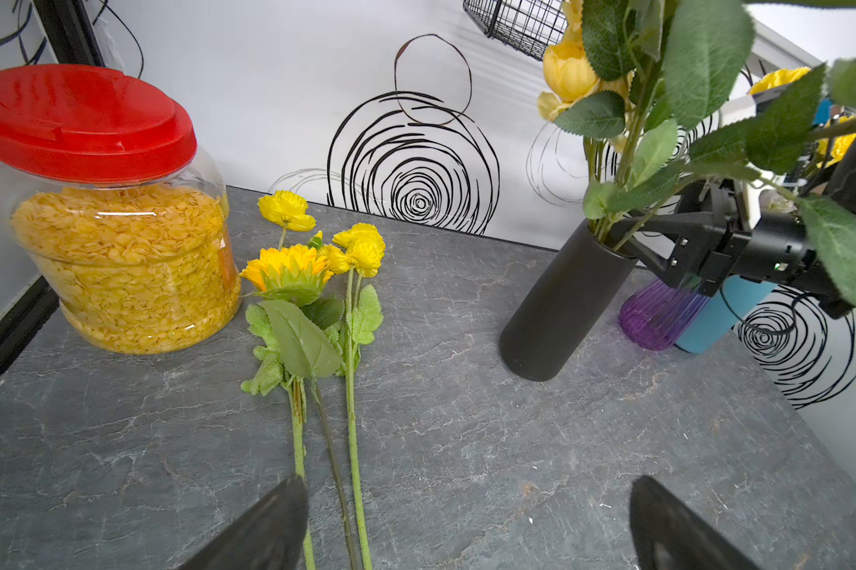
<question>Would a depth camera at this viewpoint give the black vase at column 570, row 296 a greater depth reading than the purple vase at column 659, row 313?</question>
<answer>no</answer>
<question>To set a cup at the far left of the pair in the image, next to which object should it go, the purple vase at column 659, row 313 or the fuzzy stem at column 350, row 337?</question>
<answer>the fuzzy stem</answer>
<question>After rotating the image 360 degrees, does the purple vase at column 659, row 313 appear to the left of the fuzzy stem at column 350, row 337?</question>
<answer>no</answer>
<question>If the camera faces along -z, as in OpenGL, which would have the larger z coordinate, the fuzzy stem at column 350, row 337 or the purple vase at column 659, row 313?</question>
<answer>the fuzzy stem</answer>
